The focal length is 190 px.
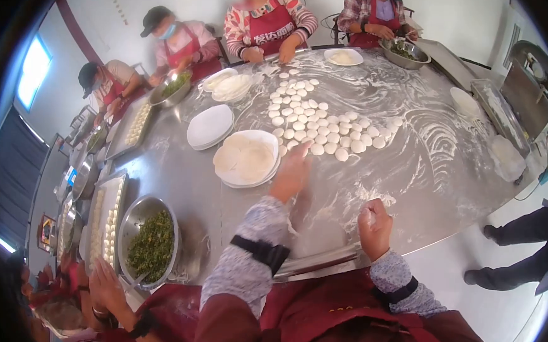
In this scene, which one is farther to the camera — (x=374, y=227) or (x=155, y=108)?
(x=155, y=108)

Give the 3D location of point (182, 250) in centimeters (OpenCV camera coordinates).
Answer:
(-26.7, 22.6, 47.8)

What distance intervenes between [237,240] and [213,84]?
72.0 centimetres

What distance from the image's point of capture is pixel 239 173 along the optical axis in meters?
0.496

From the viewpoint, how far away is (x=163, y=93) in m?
0.878

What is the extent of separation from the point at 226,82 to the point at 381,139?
62.9cm

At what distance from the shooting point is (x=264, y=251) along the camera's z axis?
298 millimetres

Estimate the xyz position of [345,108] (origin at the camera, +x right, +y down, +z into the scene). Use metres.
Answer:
(0.232, -0.211, 0.586)

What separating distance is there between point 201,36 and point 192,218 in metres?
0.983

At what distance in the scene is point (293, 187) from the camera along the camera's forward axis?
1.164 feet

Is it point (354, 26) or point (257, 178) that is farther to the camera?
point (354, 26)

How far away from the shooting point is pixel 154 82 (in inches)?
32.06

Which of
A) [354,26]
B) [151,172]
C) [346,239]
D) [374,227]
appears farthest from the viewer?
[354,26]

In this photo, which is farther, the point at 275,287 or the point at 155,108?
the point at 155,108

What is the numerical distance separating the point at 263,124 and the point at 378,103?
1.335ft

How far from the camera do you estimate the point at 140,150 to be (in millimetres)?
738

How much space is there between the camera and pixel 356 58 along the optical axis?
69.1 cm

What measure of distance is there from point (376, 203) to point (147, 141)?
0.920 meters

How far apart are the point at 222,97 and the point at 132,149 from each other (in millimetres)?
522

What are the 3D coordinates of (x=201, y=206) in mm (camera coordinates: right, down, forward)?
(-215, 101, 533)

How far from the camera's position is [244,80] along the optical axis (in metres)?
0.709

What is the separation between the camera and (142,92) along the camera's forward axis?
1170 millimetres

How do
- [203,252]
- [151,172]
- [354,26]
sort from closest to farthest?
1. [203,252]
2. [151,172]
3. [354,26]
